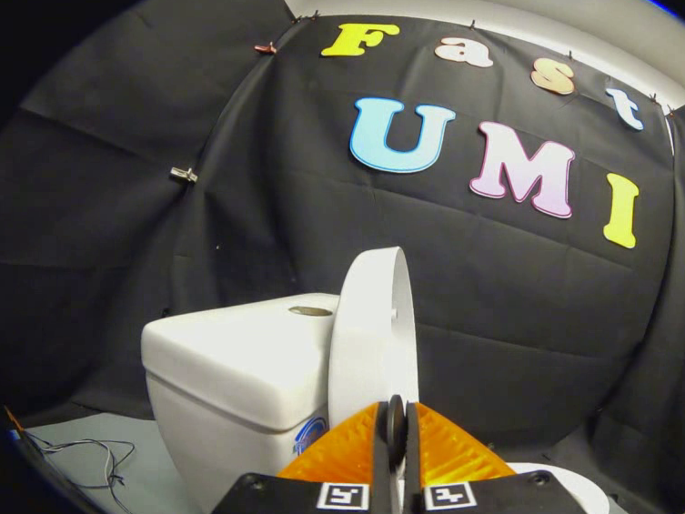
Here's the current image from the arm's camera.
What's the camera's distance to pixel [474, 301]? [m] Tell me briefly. The range from the camera to pixel [474, 301] is 0.731 m.
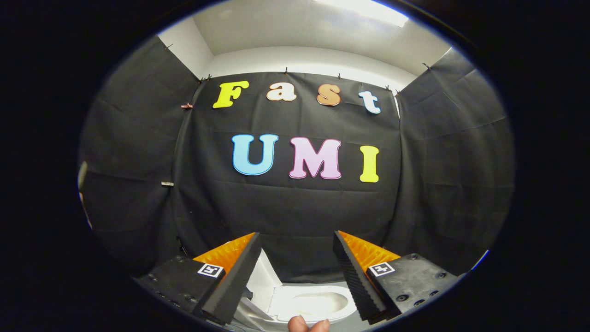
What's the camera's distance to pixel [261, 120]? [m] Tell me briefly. The range from the camera to pixel [261, 120] is 0.976 m.
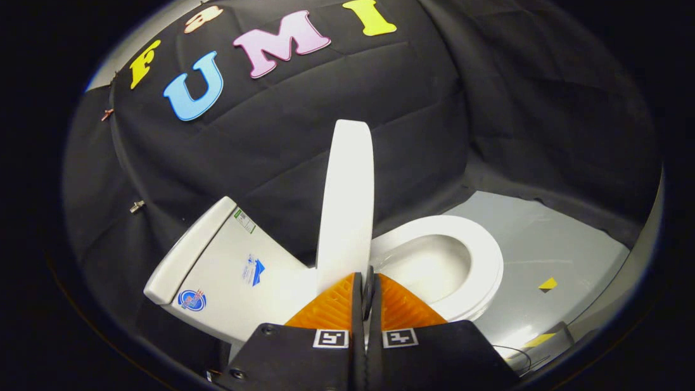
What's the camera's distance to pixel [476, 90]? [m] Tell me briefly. The range from the camera to pixel [476, 90] is 0.753 m.
